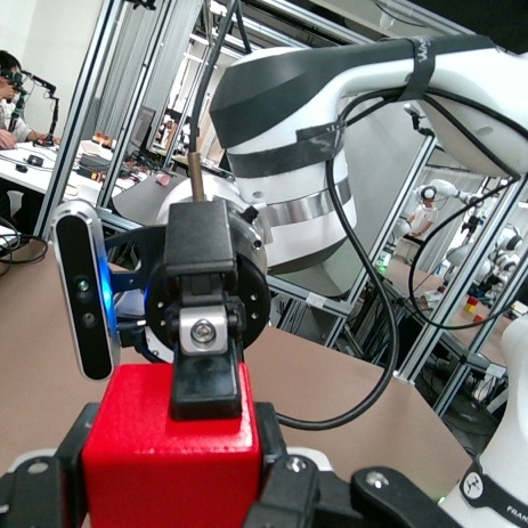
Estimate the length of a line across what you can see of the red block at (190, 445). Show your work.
Real span ~ 4.7 cm
Edge pixels: (86, 445), (259, 445)
Span in pixels = 259 - 86 = 173 px
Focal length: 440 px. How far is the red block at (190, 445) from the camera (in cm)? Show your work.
Depth = focal length * real span / span in pixels = 440 * 4.7 / 173 = 12.0 cm
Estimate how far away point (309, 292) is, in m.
2.029
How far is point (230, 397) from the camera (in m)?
0.125
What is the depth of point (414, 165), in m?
2.081
